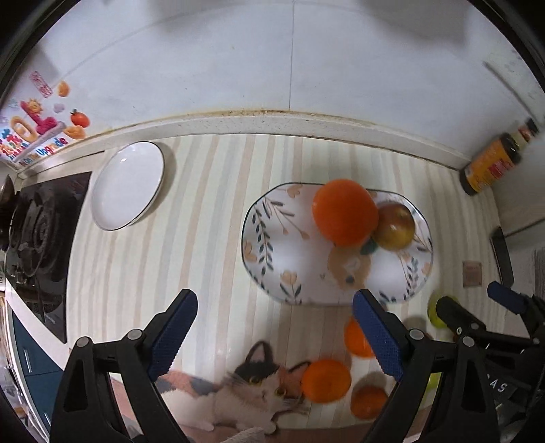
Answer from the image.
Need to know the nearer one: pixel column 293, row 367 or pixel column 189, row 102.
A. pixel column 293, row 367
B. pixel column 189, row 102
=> A
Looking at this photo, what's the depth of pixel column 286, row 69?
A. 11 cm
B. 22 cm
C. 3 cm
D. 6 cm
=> B
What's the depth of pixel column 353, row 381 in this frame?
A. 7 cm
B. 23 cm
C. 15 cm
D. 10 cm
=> B
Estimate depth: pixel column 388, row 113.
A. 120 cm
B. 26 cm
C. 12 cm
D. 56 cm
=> B
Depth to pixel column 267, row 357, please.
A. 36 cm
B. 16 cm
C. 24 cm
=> C
